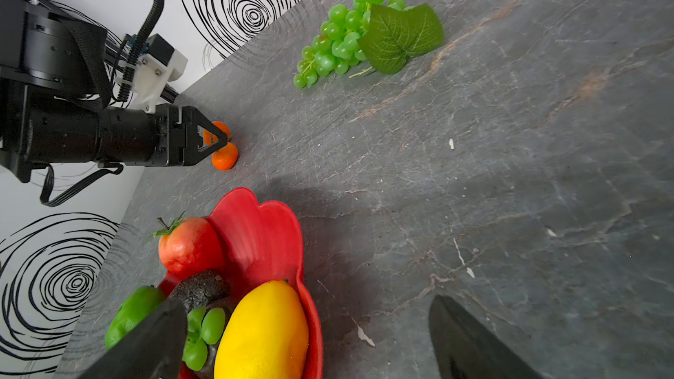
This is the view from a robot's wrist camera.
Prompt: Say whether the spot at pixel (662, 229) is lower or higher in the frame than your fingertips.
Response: In the frame, the spot at pixel (662, 229) appears higher than the fingertips.

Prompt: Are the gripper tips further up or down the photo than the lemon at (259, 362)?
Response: In the photo, the gripper tips appear further up.

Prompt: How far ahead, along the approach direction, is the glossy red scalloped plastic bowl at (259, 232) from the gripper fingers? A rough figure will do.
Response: 6 inches.

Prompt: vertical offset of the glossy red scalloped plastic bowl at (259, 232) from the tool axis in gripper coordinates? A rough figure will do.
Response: Go 4 inches down.

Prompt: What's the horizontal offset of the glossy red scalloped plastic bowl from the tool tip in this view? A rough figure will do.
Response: 2 inches left.

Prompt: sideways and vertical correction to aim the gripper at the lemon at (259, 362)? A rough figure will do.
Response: 1 inch left, 4 inches down.

